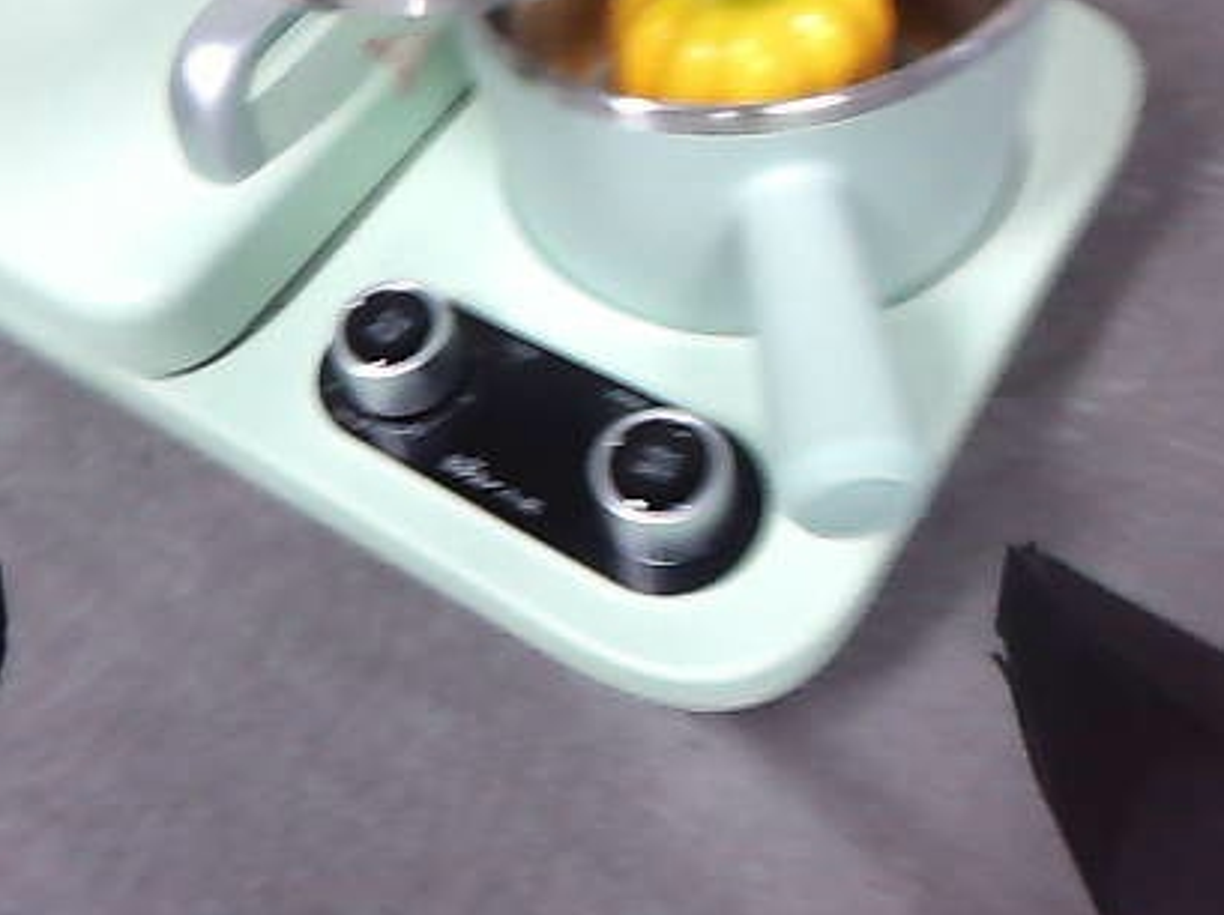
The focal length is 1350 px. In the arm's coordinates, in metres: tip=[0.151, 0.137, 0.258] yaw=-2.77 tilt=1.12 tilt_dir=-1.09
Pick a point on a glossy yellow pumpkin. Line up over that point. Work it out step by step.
Glossy yellow pumpkin: pixel (758, 7)
Spot straight below the gripper: below the image
Gap right in the image ≈ 0.043 m
Gap up in the image ≈ 0.240 m
Image right, in the arm's axes = (cos(yaw), sin(yaw)) = (cos(-2.77), sin(-2.77)) = (-0.932, -0.363)
Image up, in the arm's axes = (-sin(yaw), cos(yaw)) = (0.363, -0.932)
Move = gap right * image right + gap up * image up = 0.043 * (-0.932, -0.363) + 0.240 * (0.363, -0.932) = (0.047, -0.239) m
New position = tip + move = (0.151, 0.137) + (0.047, -0.239) = (0.198, -0.102) m
Distance to move = sqrt(0.047^2 + (-0.239)^2) = 0.244 m
Already lined up (within 0.02 m)? 0.244 >= 0.02, so no
